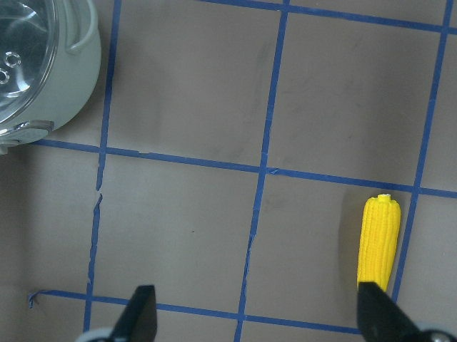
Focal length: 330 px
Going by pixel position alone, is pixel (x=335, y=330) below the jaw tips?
yes

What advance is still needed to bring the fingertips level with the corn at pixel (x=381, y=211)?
30.3 centimetres

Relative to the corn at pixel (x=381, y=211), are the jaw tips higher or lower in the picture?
lower

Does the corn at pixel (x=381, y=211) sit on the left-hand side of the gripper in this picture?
no

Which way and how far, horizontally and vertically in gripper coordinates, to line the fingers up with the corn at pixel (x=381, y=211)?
right: 19.7 centimetres; down: 2.9 centimetres

